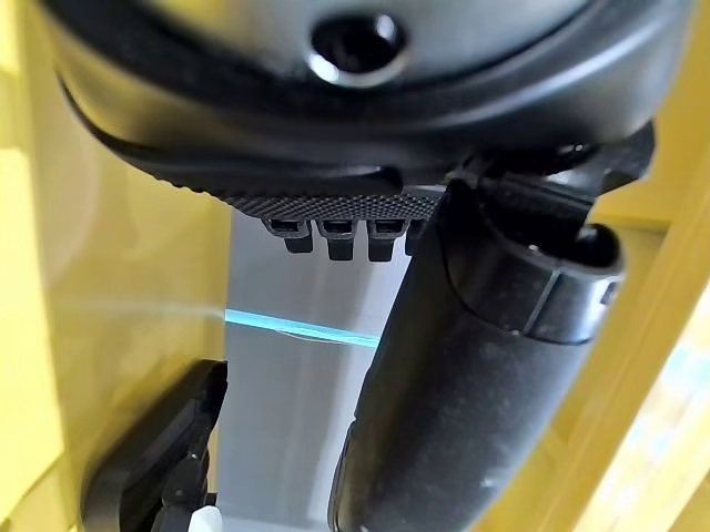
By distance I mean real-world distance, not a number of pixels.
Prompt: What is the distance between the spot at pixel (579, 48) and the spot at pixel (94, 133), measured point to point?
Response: 8.4 centimeters.

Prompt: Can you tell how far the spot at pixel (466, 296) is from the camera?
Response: 6.7 centimeters.

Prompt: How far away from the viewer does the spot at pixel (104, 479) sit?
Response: 21.9 centimeters.

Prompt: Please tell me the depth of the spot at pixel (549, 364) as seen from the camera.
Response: 7.0 centimeters.

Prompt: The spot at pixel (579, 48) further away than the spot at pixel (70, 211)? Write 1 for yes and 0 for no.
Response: 0

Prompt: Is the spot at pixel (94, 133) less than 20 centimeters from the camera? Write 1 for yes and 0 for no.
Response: 1

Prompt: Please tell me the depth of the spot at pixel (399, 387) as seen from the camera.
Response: 8.1 centimeters.

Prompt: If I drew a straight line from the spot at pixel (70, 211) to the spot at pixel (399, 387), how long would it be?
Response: 14.3 centimeters.

